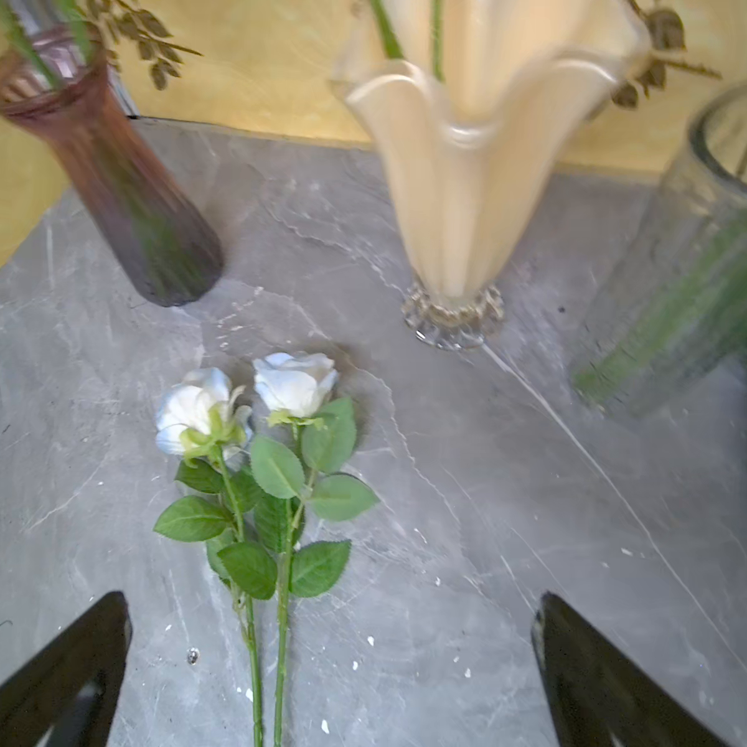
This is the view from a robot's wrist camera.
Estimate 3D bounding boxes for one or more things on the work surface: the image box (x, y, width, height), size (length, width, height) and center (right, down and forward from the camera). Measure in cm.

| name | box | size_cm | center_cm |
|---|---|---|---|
| white rose | [253, 352, 85, 70] | [6.4, 4.1, 6.9] | [-6.0, 1.7, 34.3] |

